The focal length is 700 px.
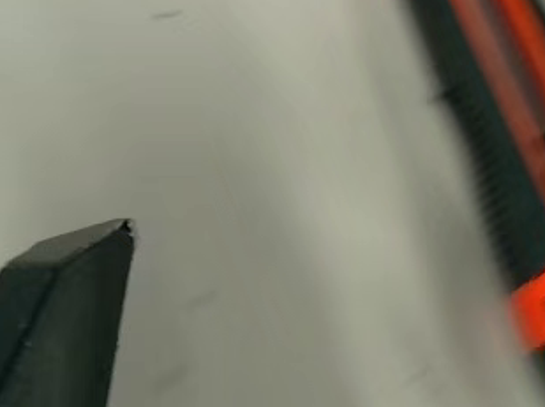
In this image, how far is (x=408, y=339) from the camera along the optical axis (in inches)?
5.47

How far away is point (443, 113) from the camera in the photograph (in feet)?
0.510

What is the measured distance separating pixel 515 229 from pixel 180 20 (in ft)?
0.286

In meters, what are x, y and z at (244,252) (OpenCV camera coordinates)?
(-0.006, 0.010, 0.142)

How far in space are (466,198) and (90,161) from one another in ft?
0.261

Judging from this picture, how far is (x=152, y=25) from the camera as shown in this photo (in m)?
0.159

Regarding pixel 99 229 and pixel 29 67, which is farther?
pixel 29 67

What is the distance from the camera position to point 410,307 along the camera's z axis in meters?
0.141

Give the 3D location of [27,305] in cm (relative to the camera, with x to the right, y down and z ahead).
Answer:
(-2.4, 1.0, 7.1)

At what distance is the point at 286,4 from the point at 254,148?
3.8cm

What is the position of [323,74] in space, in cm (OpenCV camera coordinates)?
(1.2, -2.9, 15.8)

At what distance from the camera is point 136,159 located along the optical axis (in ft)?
0.483

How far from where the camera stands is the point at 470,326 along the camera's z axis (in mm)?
140

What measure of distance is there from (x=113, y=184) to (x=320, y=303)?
0.159 feet

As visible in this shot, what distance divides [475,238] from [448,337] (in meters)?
0.022

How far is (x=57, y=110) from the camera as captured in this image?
0.491ft

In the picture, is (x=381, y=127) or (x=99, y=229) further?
(x=381, y=127)

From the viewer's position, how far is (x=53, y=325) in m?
0.073

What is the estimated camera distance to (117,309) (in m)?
0.096
